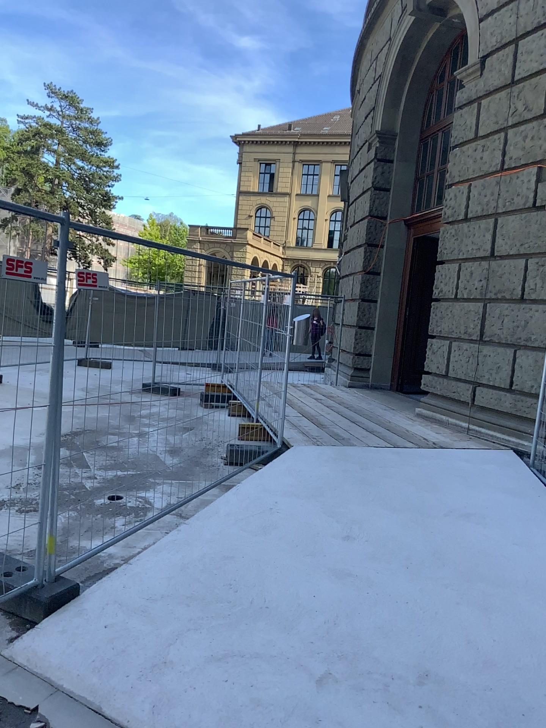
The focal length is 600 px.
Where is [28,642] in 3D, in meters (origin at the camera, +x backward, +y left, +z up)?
(-2.64, 1.06, -1.25)

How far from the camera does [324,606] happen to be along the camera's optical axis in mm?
3096

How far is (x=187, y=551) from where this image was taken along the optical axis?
3.58m

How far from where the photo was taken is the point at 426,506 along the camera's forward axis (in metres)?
4.56

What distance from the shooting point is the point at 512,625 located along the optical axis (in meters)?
3.03

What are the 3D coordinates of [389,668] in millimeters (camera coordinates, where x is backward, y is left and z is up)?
(-2641, -514, -1364)

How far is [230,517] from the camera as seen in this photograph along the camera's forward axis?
414 cm

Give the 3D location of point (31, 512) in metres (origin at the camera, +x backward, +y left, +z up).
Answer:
(-4.20, 1.67, -1.08)

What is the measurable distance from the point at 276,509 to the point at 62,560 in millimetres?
1502

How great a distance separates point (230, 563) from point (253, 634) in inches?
26.7

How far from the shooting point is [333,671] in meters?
2.60

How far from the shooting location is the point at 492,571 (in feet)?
11.7

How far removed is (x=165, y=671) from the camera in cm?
254

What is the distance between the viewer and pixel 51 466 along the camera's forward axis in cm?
301
